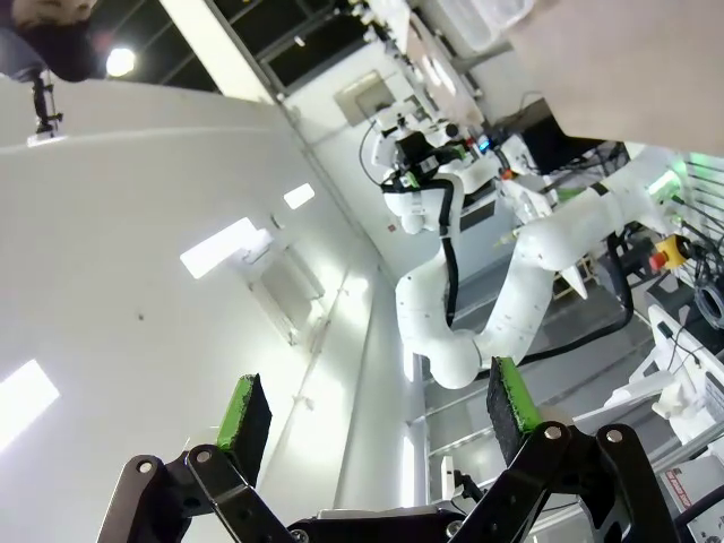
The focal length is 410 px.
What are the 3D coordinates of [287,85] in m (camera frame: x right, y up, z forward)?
(-0.921, 2.244, 4.338)

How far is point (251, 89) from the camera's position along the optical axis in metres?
4.114

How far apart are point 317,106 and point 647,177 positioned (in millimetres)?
4342

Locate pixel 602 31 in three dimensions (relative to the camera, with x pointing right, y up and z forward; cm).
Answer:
(34.7, 36.6, 45.6)

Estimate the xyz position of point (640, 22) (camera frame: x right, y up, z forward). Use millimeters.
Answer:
(342, 322, 358)

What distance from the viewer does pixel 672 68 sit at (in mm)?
357

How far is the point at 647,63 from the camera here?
0.402 meters

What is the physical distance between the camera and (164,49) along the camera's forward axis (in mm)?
3701

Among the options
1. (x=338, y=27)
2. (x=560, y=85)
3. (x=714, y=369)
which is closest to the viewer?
(x=714, y=369)

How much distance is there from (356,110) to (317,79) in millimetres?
588

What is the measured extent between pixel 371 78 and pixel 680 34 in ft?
14.594

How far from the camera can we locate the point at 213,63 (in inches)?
155.79

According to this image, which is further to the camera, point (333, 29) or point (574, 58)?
point (333, 29)

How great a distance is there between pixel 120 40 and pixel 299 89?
2.284 metres

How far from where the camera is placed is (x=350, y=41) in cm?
408.2

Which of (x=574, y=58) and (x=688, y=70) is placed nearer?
(x=688, y=70)

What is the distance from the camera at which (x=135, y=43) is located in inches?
141.80

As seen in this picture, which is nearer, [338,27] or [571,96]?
[571,96]

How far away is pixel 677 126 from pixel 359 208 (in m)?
4.597

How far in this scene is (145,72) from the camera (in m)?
3.796

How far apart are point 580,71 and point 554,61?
0.099 meters

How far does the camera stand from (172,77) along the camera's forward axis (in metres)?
3.874

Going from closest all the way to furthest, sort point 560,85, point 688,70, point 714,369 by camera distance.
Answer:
point 688,70 < point 714,369 < point 560,85
